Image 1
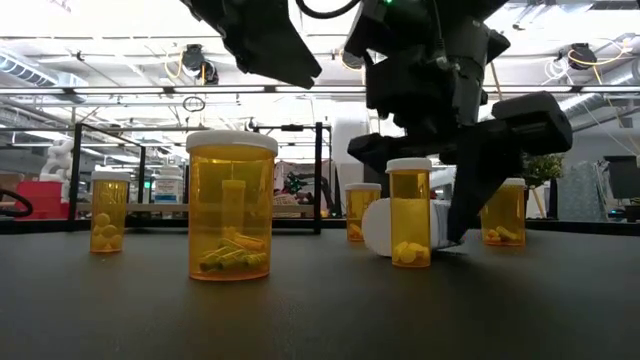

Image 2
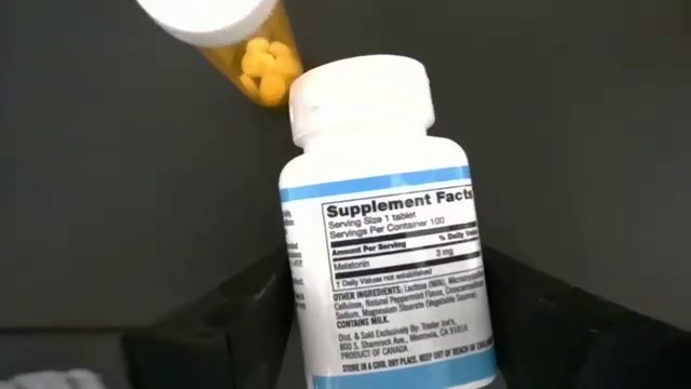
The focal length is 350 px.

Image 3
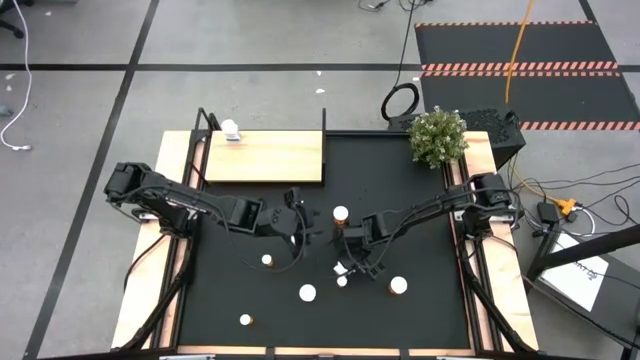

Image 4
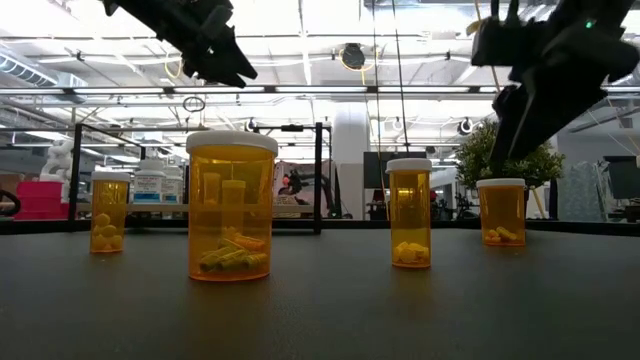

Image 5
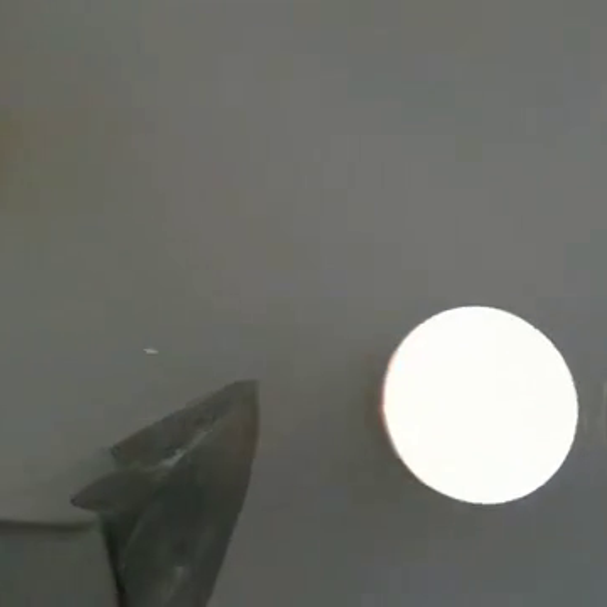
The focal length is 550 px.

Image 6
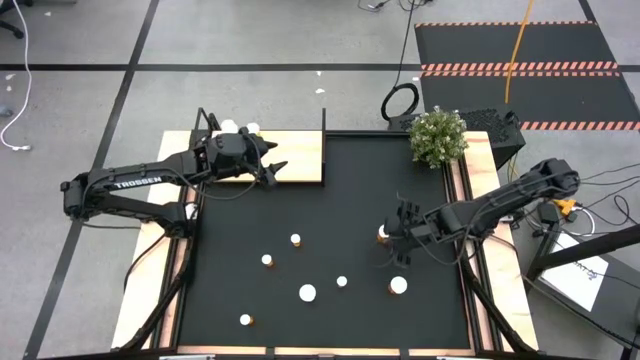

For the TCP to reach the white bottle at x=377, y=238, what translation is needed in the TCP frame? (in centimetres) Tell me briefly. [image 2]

0.4cm left, 1.9cm up and 2.6cm back, relative to the hand.

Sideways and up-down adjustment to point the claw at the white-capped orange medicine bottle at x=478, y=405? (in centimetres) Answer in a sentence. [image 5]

Translate 1.4cm right and 1.4cm down.

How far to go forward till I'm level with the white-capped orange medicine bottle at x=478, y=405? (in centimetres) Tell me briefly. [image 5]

About 2.0cm, forward only.

